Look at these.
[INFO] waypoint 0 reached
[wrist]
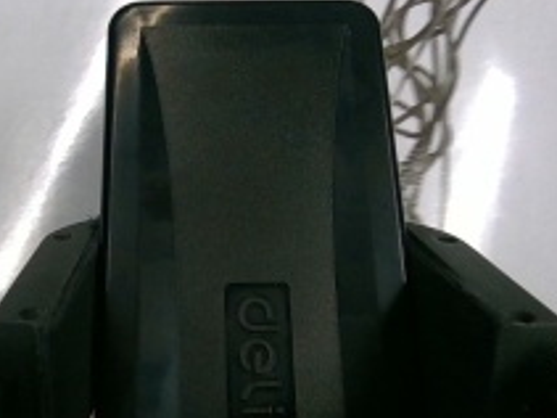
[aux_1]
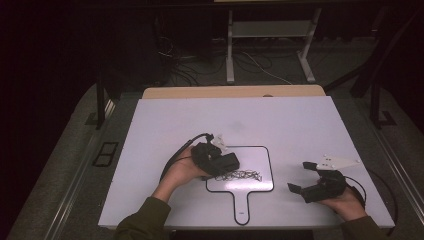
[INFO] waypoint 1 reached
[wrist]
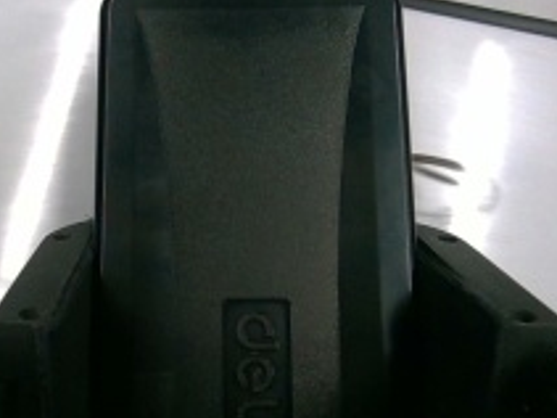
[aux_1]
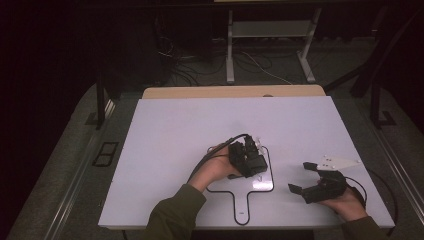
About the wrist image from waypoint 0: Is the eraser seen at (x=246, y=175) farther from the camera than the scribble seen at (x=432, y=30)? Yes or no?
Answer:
No
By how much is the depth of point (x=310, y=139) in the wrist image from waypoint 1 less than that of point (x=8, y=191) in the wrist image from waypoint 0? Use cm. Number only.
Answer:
4.4
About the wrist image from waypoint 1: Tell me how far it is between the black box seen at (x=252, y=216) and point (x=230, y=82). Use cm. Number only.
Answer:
1.9
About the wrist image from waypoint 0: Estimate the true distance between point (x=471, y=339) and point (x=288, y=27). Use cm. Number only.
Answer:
5.3
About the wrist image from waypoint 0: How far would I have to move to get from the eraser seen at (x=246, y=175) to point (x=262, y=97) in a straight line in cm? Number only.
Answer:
1.3
